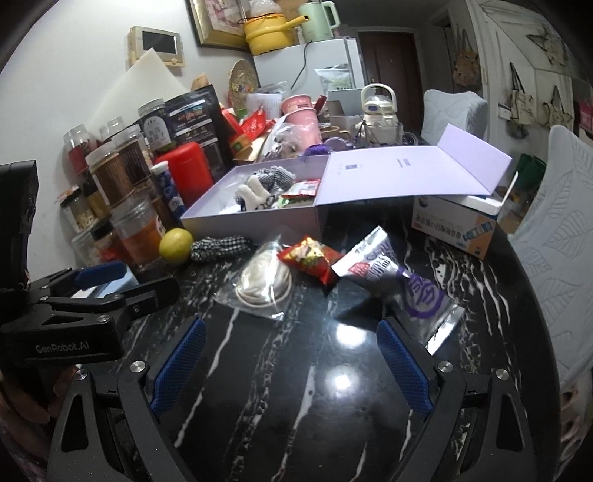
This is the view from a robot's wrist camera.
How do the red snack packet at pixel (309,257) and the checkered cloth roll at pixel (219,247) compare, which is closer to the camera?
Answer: red snack packet
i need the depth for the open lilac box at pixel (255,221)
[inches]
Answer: 11.9
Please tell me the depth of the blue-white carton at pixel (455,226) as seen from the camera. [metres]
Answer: 0.230
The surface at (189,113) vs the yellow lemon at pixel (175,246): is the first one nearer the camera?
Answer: no
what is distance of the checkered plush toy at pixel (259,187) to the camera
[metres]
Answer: 0.379
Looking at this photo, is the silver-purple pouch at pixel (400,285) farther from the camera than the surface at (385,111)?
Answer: no
